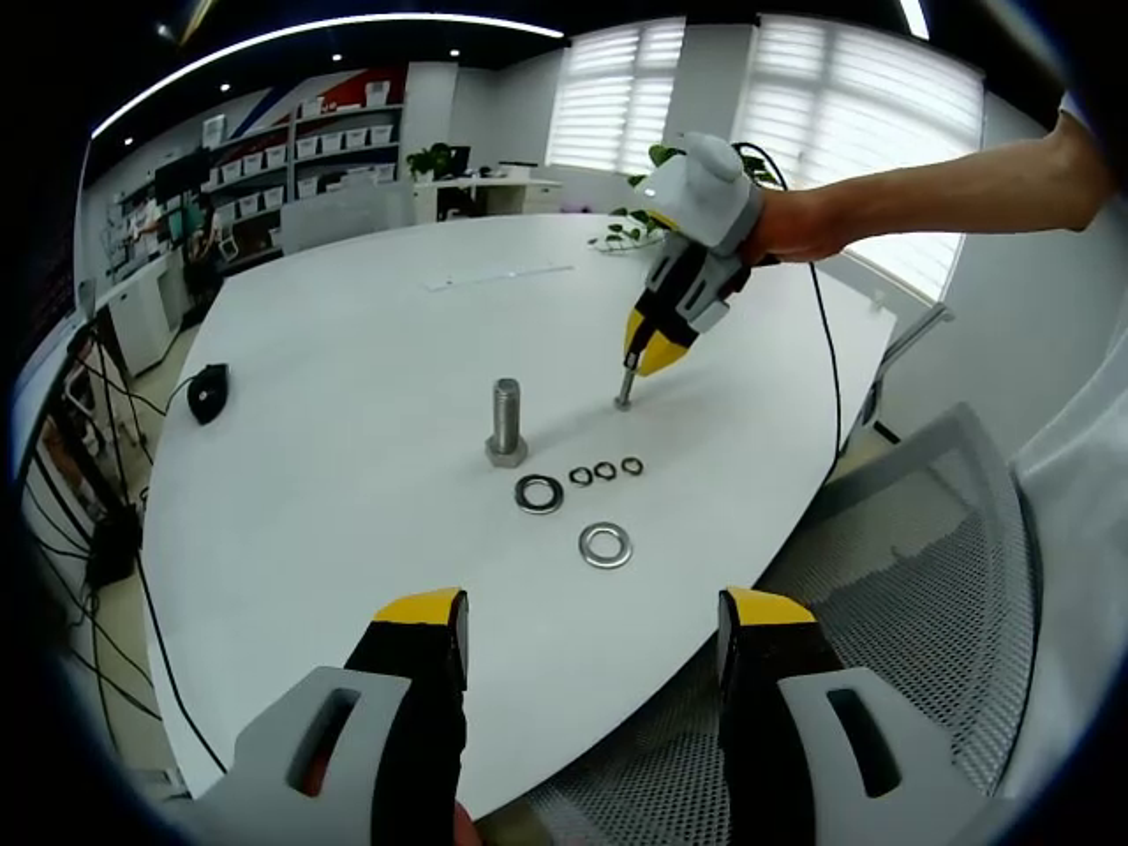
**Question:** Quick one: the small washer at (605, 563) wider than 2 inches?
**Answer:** no

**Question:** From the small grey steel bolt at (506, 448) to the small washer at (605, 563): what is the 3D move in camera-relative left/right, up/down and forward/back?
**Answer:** right 2.8 inches; down 2.9 inches; back 1.8 inches

